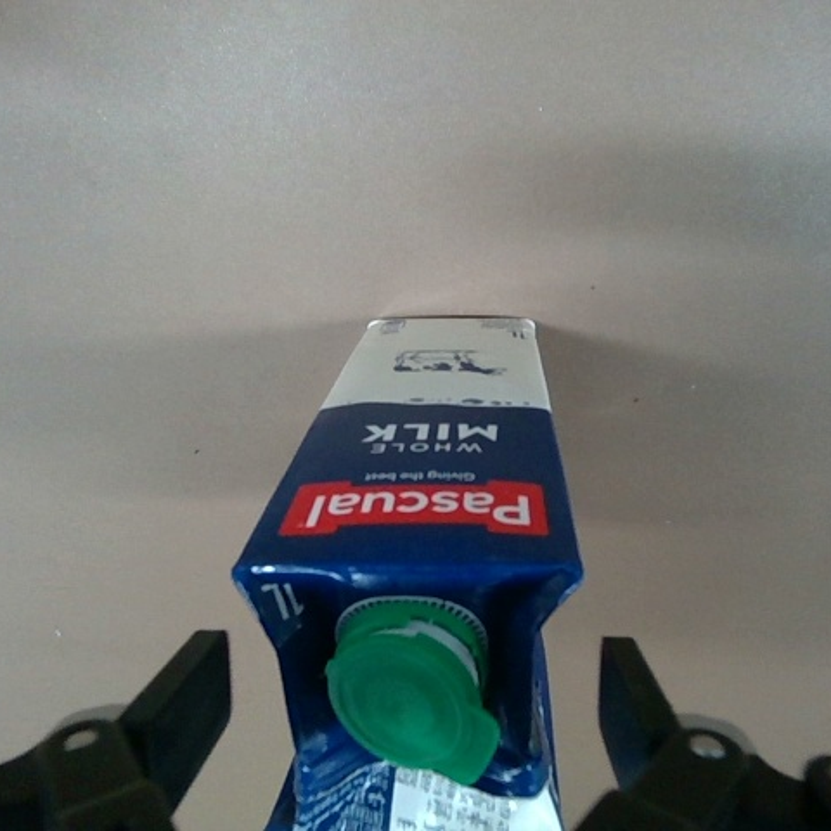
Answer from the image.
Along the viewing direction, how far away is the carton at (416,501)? The carton at (416,501) sits about 0.147 m away.
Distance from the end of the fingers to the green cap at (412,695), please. 0.044 m away.
